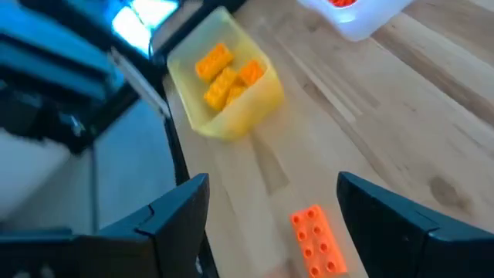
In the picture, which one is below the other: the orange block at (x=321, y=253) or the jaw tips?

The orange block at (x=321, y=253)

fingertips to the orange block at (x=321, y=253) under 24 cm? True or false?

True

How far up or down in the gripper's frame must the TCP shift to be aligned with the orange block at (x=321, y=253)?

12.2 cm down

